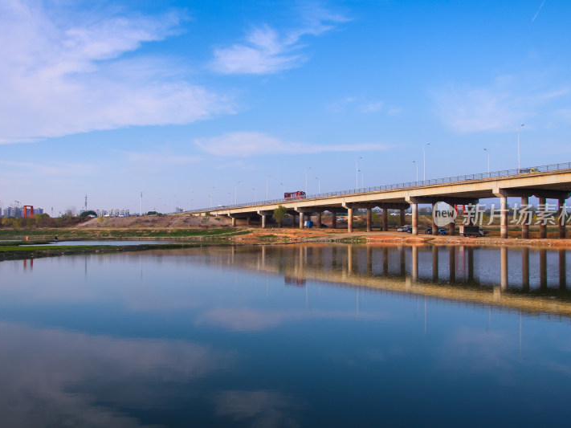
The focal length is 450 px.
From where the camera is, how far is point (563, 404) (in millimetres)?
10263

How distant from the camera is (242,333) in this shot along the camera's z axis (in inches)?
650

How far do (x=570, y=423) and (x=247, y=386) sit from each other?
7.25 meters

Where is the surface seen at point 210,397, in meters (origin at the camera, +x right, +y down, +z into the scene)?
(-1.79, 4.40, 10.74)

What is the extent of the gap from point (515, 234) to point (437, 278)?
5782 cm

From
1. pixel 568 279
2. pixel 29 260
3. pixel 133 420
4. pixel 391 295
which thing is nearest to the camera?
pixel 133 420

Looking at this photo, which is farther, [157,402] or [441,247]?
[441,247]

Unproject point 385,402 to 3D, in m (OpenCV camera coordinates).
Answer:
(2.32, 4.40, 10.37)

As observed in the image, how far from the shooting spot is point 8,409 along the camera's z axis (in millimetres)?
10171

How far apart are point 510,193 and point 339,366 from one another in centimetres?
6807

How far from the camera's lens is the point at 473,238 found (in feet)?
232

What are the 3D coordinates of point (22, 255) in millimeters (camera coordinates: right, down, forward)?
(-30542, 4860, 52086)

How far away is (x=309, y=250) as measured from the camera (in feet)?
196

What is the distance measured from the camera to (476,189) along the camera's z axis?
71.8 metres

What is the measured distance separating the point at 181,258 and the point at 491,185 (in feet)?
161

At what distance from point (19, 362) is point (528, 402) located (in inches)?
548

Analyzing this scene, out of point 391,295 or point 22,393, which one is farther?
point 391,295

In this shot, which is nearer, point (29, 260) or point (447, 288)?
point (447, 288)

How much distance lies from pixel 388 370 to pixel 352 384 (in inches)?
60.0

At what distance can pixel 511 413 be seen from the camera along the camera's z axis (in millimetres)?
9840

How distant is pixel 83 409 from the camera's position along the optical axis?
33.2 feet

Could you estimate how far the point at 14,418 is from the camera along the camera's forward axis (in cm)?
974

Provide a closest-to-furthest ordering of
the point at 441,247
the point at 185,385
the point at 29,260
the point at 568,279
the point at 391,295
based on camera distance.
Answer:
the point at 185,385, the point at 391,295, the point at 568,279, the point at 29,260, the point at 441,247
